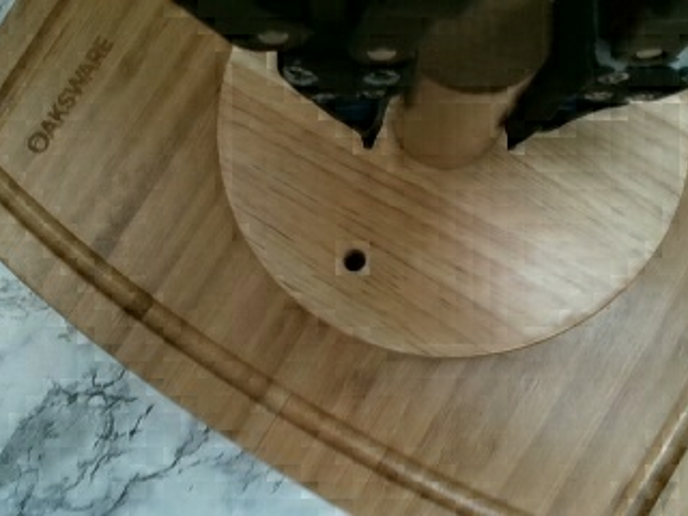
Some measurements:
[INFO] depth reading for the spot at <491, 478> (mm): 216
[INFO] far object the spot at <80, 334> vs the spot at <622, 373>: spot at <80, 334>
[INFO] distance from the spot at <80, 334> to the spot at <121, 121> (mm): 81
